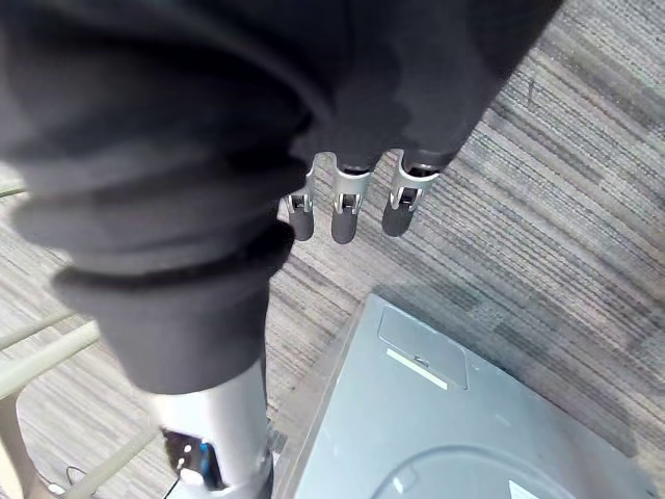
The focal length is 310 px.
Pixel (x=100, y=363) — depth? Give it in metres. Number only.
1.010

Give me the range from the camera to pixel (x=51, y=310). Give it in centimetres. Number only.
94.4

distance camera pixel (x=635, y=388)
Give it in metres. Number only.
0.504

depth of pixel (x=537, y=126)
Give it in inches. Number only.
15.3

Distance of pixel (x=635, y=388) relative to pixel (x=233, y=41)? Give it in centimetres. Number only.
73.6

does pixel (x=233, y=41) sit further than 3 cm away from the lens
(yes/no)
Yes

